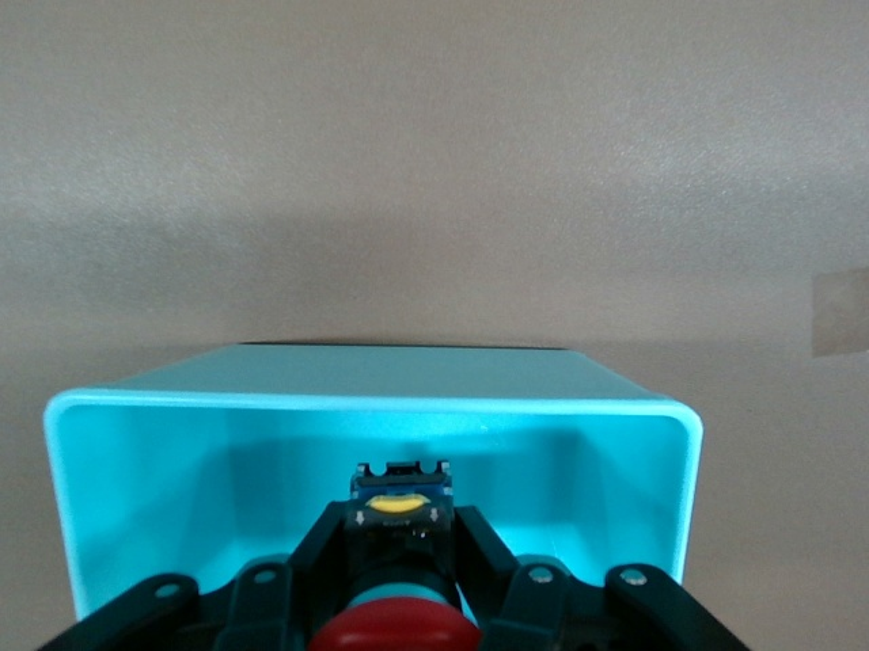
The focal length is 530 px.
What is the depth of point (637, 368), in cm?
18.2
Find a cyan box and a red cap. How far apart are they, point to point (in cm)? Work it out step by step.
Cyan box: pixel (163, 475), depth ≈ 14.9 cm
Red cap: pixel (395, 632), depth ≈ 9.3 cm
Offset in the image plane ≈ 7.2 cm
Depth offset = 14.9 - 9.3 = 5.6 cm
Total distance = sqrt(offset in the image plane^2 + depth offset^2) = sqrt(7.2^2 + 5.6^2) = 9.1 cm
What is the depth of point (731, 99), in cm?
16.3
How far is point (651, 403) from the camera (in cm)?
11.1
